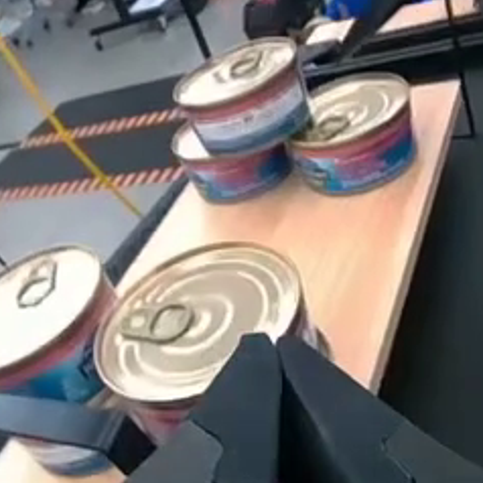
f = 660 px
Planning a pinch grasp on the tin at pixel (238, 96): how wide is it?
A. 7.8 cm
B. 11.3 cm
C. 16.4 cm
Answer:
A.
What distance separates the tin at pixel (238, 96) from the camera?
A. 20.2 cm
B. 42.5 cm
Answer:
B.
